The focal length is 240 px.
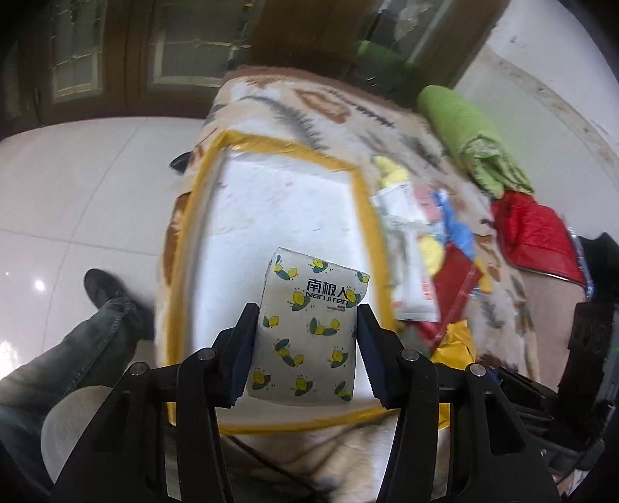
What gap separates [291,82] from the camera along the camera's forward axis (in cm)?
48.1

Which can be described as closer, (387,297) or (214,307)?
(214,307)

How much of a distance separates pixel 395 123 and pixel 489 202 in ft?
1.143

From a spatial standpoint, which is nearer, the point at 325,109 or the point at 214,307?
the point at 214,307

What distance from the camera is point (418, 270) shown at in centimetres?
23.7

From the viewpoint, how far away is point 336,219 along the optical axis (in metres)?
0.285

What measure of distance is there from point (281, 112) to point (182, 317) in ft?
1.250

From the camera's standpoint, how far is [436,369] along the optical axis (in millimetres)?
66

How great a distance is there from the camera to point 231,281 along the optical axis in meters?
0.204

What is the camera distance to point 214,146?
0.220 m

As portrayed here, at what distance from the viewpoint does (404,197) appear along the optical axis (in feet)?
0.984

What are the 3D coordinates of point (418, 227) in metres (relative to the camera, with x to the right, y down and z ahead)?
(0.148, -0.035, 0.290)

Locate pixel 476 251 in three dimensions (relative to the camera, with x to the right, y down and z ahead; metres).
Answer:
(0.345, -0.004, 0.398)

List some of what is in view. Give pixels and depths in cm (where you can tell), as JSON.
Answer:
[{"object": "green folded blanket", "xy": [468, 132], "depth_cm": 45.4}, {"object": "red quilted cloth", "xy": [538, 236]}]

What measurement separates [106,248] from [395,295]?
771 mm

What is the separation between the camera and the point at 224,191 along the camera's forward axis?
247 millimetres

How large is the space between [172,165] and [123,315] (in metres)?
0.581

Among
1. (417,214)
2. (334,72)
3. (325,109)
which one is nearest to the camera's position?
(417,214)
